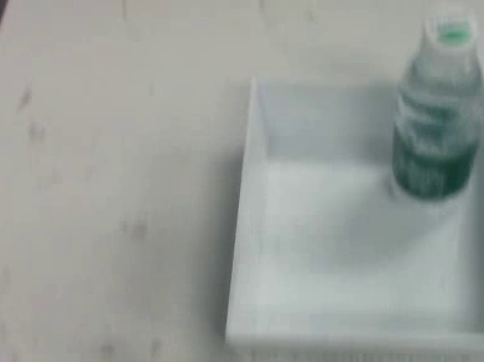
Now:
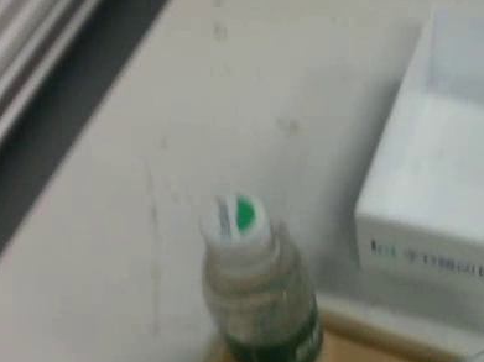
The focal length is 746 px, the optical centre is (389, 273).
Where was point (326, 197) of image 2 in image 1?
[191, 304]
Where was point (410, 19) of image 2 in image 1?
[233, 87]
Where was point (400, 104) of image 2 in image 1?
[244, 198]
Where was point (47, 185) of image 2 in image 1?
out of view
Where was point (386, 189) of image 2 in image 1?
[251, 286]
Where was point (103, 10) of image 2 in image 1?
out of view
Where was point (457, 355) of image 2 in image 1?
out of view
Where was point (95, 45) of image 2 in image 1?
out of view
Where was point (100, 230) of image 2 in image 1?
out of view
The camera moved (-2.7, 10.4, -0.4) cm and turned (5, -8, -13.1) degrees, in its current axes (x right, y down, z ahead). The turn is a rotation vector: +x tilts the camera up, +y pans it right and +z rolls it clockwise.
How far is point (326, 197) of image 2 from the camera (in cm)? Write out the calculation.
In image 1: (191, 304)
Lens distortion: small
Corrected for the turn = (191, 304) rotated by (-5, 8, 13.1) degrees = (289, 334)
Shift in y = 334 - 197 = 137 px
Pixels from centre = 334 - 273 = 61 px
Depth = (focal length × move down - pixels from centre × move ahead) / shift = (746 × 10.4 - 61 × (-0.4)) / 137 = (7758.4 - (-24.4)) / 137 = 7782.8 / 137 = 56.8 cm
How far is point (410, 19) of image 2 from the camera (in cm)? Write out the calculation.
In image 1: (233, 87)
Lens distortion: small
Corrected for the turn = (233, 87) rotated by (-5, 8, 13.1) degrees = (377, 139)
Shift in y = 139 - 19 = 120 px
Pixels from centre = 139 - 273 = -134 px
Depth = (focal length × move down - pixels from centre × move ahead) / shift = (746 × 10.4 - (-134) × (-0.4)) / 120 = (7758.4 - 53.6) / 120 = 7704.8 / 120 = 64.2 cm
